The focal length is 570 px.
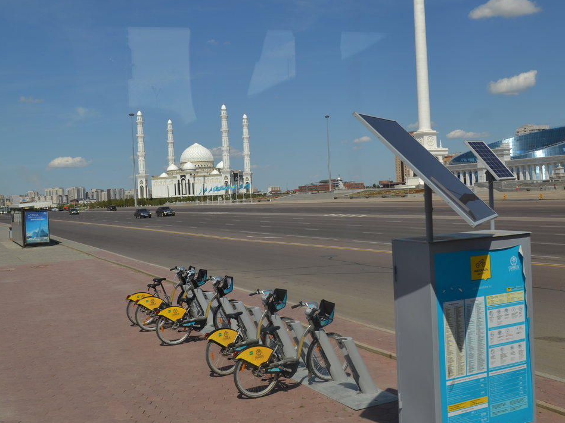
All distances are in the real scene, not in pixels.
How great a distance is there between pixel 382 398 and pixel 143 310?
4.76 meters

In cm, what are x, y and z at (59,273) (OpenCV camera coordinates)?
(-647, 180, 1666)

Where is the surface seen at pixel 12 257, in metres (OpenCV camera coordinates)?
(-10.46, 1.80, 22.15)

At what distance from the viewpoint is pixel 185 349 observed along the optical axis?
779cm

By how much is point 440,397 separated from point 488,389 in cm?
44

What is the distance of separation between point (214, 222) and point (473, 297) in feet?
127

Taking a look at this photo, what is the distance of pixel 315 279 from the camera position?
13.5 m

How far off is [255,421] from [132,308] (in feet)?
16.4

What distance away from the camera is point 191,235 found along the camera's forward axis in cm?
3023

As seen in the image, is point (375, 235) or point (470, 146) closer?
point (470, 146)

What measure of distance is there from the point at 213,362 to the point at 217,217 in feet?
145

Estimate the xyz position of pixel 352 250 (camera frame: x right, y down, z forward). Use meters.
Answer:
(2.32, 1.30, 19.04)

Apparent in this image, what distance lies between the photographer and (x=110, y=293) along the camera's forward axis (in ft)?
41.4

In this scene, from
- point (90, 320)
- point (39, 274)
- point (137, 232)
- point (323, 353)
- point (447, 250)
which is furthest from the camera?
point (137, 232)

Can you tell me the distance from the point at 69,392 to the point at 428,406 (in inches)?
152

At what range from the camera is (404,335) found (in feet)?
14.6

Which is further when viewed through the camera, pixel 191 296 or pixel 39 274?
pixel 39 274

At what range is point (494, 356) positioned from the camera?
4.41m

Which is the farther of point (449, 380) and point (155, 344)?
point (155, 344)

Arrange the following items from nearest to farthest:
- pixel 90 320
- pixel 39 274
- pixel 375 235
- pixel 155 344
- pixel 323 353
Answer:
pixel 323 353 < pixel 155 344 < pixel 90 320 < pixel 39 274 < pixel 375 235

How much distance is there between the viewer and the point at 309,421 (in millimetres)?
5106

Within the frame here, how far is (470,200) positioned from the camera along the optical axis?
4.29 m

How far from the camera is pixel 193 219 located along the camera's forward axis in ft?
162
